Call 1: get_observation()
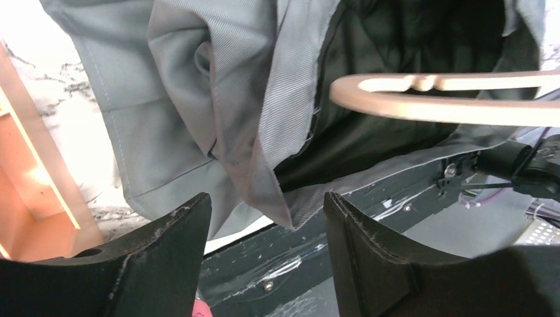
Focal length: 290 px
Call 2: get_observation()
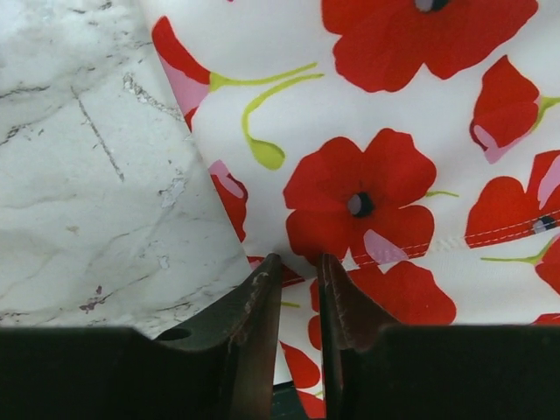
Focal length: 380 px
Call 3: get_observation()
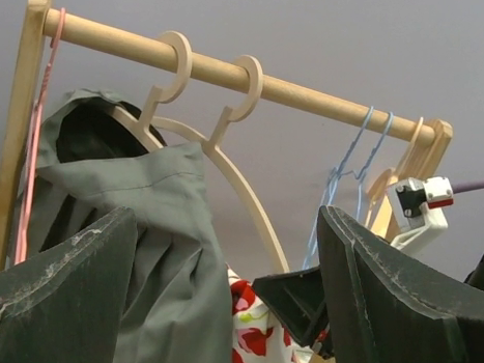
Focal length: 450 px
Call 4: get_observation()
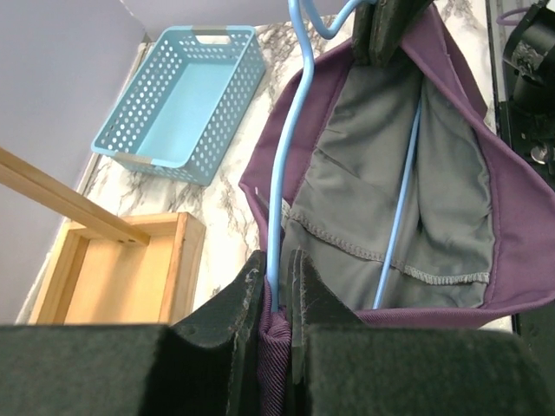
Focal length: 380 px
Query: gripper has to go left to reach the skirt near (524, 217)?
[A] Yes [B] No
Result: [B] No
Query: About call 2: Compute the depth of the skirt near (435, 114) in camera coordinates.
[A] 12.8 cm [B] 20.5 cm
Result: [A] 12.8 cm
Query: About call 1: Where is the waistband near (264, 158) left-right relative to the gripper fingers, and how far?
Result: left by 0.2 cm
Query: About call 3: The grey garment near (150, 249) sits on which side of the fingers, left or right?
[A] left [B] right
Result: [A] left
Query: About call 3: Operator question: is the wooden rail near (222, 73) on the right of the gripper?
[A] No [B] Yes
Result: [A] No
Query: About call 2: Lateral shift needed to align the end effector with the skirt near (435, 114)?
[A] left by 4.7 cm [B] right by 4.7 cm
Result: [B] right by 4.7 cm
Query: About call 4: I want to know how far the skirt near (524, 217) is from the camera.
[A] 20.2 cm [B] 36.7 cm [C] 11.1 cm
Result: [A] 20.2 cm
